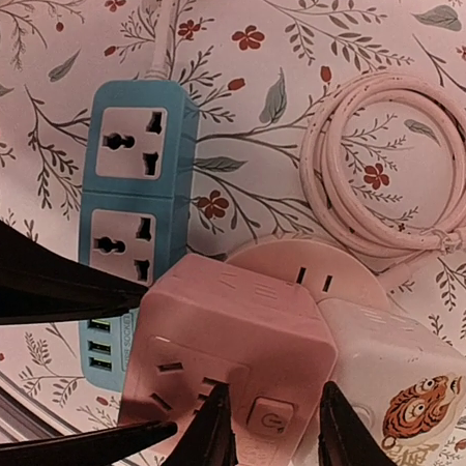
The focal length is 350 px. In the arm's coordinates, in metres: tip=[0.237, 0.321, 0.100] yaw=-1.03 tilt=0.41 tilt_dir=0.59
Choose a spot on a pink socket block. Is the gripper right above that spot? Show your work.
Pink socket block: pixel (219, 322)
Going straight down, the gripper lands at: (276, 397)
Gap right in the picture: about -0.015 m
Gap up in the picture: about 0.024 m
Picture right, in the arm's axes = (cos(yaw), sin(yaw)) = (cos(-1.03), sin(-1.03)) = (0.515, -0.857)
Picture up, in the arm's axes = (-sin(yaw), cos(yaw)) = (0.857, 0.515)
Move = gap right * picture right + gap up * picture up = -0.015 * (0.515, -0.857) + 0.024 * (0.857, 0.515) = (0.013, 0.025) m
Target = tip + move = (0.237, 0.321) + (0.013, 0.025) = (0.250, 0.346) m
Length of the move = sqrt(0.013^2 + 0.025^2) = 0.028 m
Lined up (within 0.02 m)? 0.028 >= 0.02, so no
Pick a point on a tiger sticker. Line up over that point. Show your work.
Tiger sticker: pixel (423, 407)
Going straight down, the gripper lands at: (276, 397)
Gap right in the picture: about 0.051 m
Gap up in the picture: about -0.014 m
Picture right, in the arm's axes = (cos(yaw), sin(yaw)) = (cos(-1.03), sin(-1.03)) = (0.515, -0.857)
Picture up, in the arm's axes = (-sin(yaw), cos(yaw)) = (0.857, 0.515)
Move = gap right * picture right + gap up * picture up = 0.051 * (0.515, -0.857) + (-0.014) * (0.857, 0.515) = (0.014, -0.051) m
Target = tip + move = (0.237, 0.321) + (0.014, -0.051) = (0.251, 0.270) m
Length of the move = sqrt(0.014^2 + (-0.051)^2) = 0.053 m
Lined up before moving (within 0.02 m)? 0.053 >= 0.02, so no
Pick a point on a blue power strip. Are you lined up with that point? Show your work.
Blue power strip: pixel (144, 120)
Going straight down, the gripper lands at: (276, 397)
Gap right in the picture: about -0.060 m
Gap up in the picture: about 0.097 m
Picture right, in the arm's axes = (cos(yaw), sin(yaw)) = (cos(-1.03), sin(-1.03)) = (0.515, -0.857)
Picture up, in the arm's axes = (-sin(yaw), cos(yaw)) = (0.857, 0.515)
Move = gap right * picture right + gap up * picture up = -0.060 * (0.515, -0.857) + 0.097 * (0.857, 0.515) = (0.052, 0.101) m
Target = tip + move = (0.237, 0.321) + (0.052, 0.101) = (0.289, 0.422) m
Length of the move = sqrt(0.052^2 + 0.101^2) = 0.114 m
Lined up (within 0.02 m)? 0.114 >= 0.02, so no
